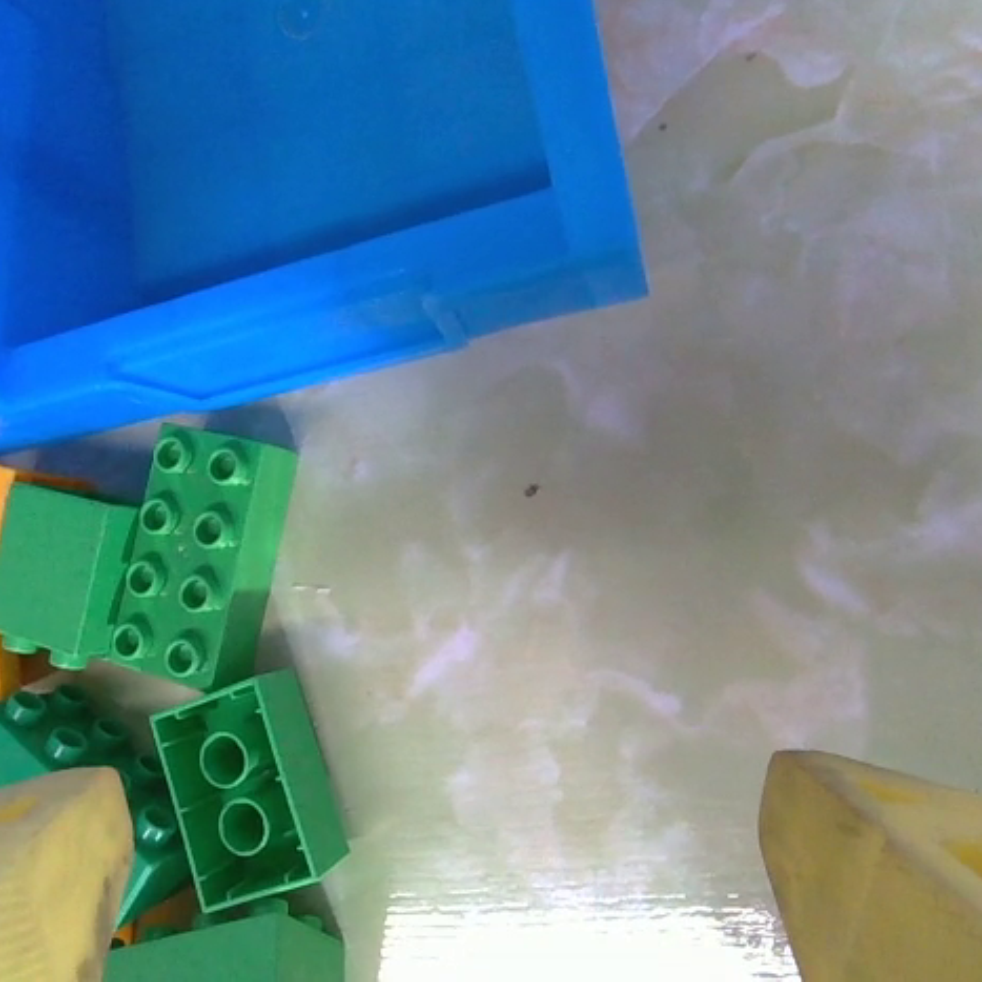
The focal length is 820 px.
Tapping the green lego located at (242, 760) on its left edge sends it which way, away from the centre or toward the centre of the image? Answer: toward the centre
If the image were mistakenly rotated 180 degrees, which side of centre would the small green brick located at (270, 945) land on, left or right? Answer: right
